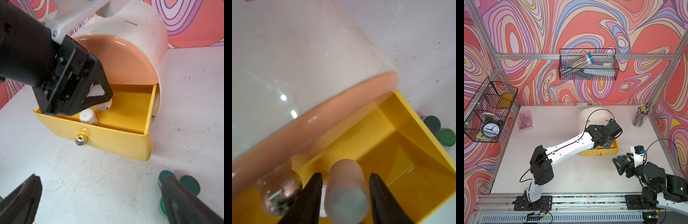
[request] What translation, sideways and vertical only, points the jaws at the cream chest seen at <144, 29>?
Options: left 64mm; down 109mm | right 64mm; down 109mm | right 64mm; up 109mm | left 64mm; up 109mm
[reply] right 64mm; up 109mm
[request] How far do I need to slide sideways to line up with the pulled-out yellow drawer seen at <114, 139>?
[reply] right 15mm
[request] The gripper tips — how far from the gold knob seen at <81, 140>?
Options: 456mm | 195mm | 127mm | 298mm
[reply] 127mm
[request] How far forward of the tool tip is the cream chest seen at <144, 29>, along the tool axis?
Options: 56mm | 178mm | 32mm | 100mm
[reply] 178mm
